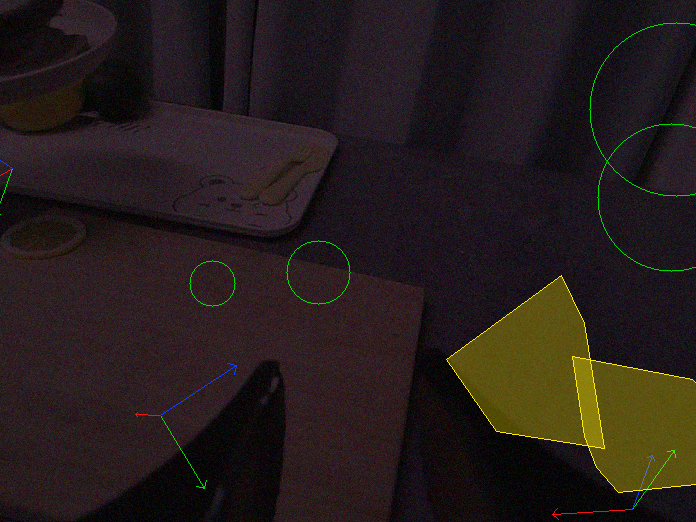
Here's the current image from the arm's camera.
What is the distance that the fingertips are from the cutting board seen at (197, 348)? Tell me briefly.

Looks like 24.9cm.

